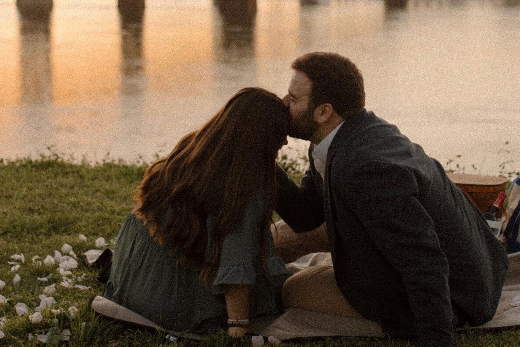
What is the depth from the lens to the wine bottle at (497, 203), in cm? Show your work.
Edge pixels: (500, 191), (494, 219)
Real size parallel to the image plane ≈ 22.1 cm
Size in pixels = √((500 − 494)² + (219 − 191)²) = 29 px
Focal length ≈ 810 px
Distance from the camera = focal length × real size ÷ size in pixels = 810 × 22.1 ÷ 29 = 617.3 cm
